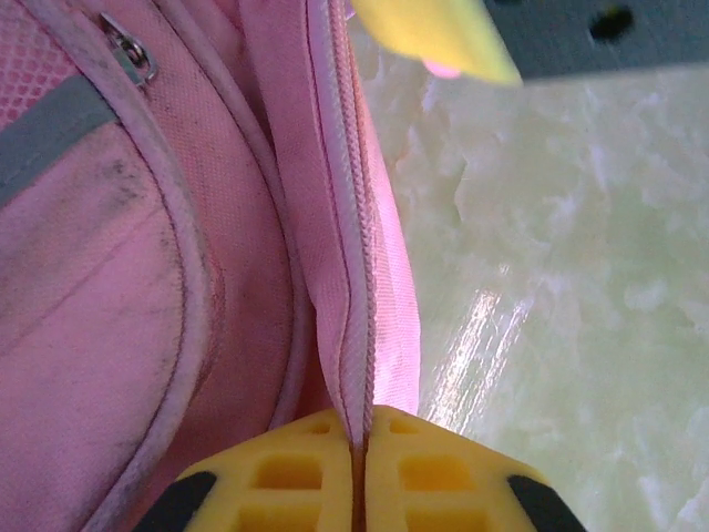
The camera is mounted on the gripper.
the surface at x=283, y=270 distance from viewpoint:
10.2 centimeters
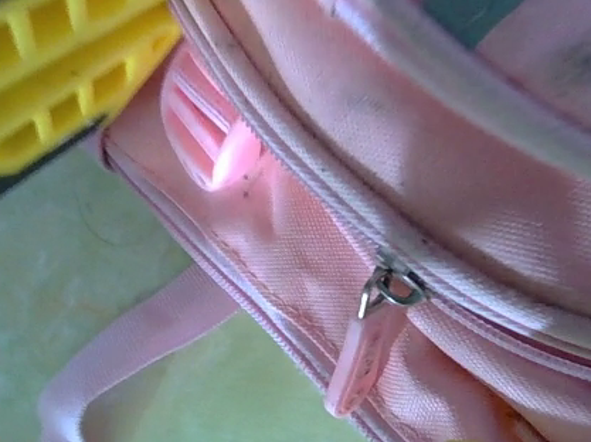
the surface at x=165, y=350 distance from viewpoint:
19.0 centimeters
